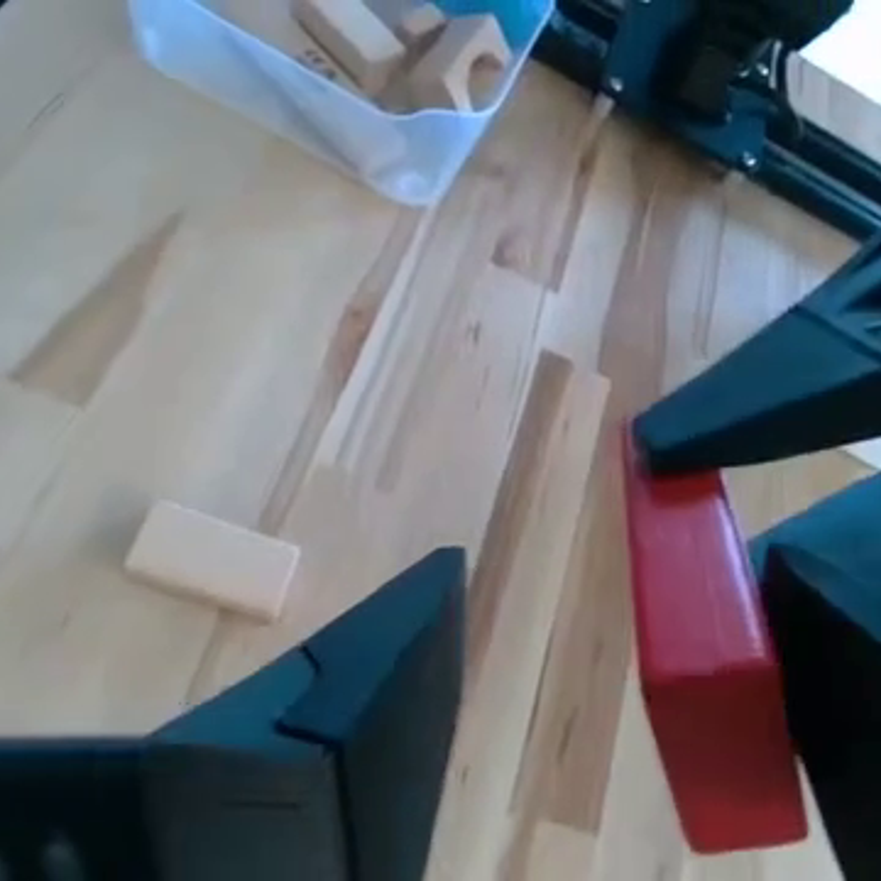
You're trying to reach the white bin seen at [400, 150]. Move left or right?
Left, I think.

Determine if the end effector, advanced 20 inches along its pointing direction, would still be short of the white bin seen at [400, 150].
No

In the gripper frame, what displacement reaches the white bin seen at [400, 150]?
Move 3.5 inches left, 2.1 inches up and 13.4 inches forward.

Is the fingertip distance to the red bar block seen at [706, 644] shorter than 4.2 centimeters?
Yes

